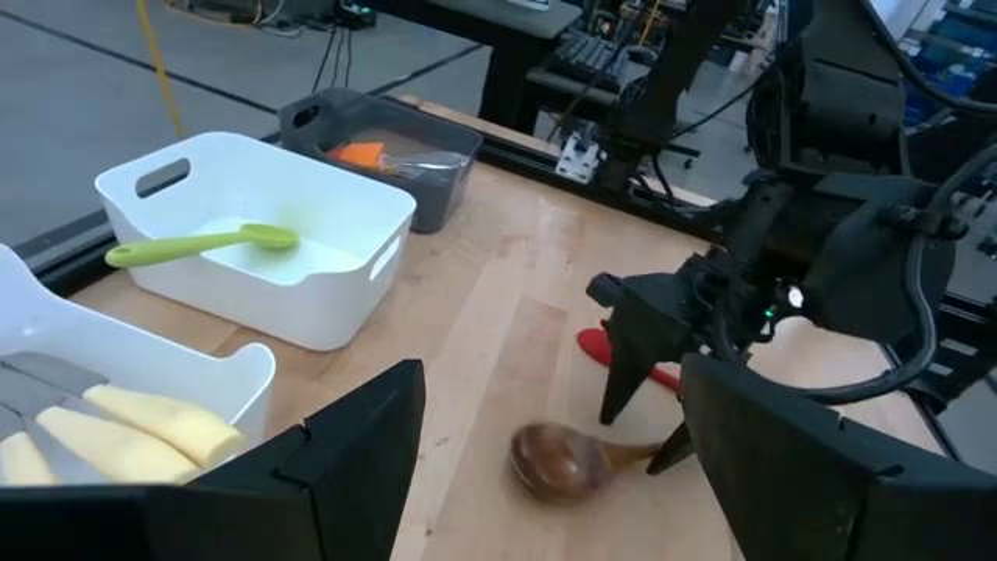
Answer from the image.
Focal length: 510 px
- am i left of the wooden spoon near (566, 465)
= yes
- am i left of the lime-green spoon near (140, 254)
= no
- please estimate depth for the wooden spoon near (566, 465)
Answer in centimeters. Just the number.
= 33
